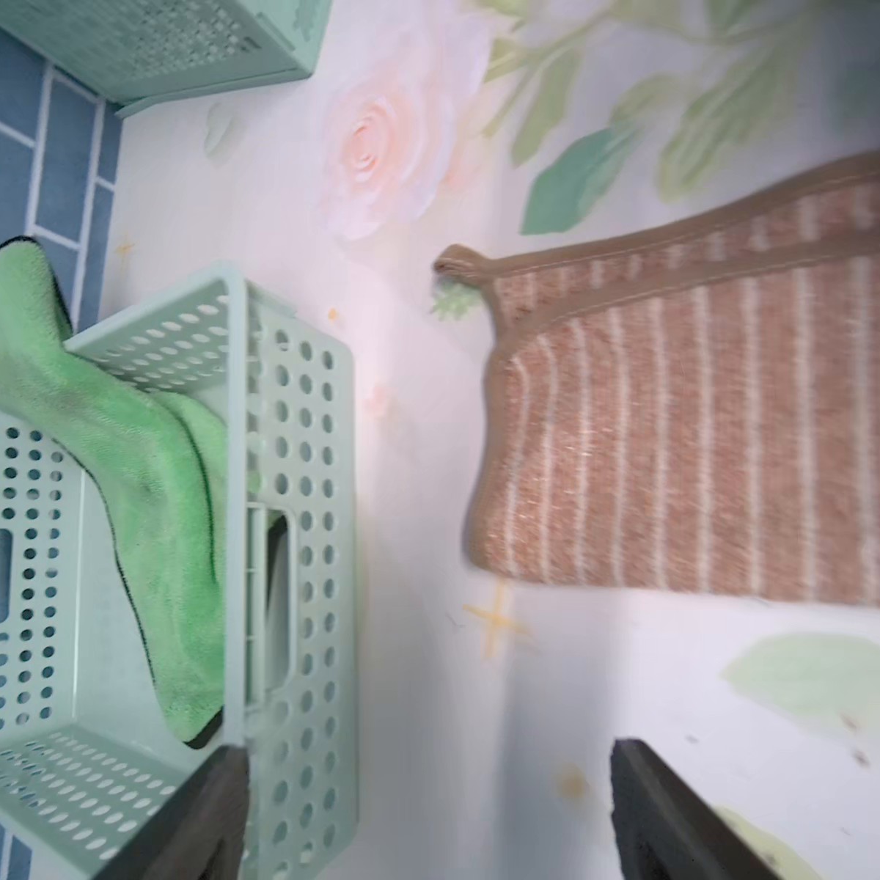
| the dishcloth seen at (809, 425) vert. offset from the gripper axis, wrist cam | Up by 2.6 cm. |
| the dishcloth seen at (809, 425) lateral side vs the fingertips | Right. |
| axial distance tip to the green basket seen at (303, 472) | 13.2 cm. |
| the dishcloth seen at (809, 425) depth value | 15.7 cm. |
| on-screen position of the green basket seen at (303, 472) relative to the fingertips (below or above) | Above. |
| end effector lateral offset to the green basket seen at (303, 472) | Left by 5.8 cm. |
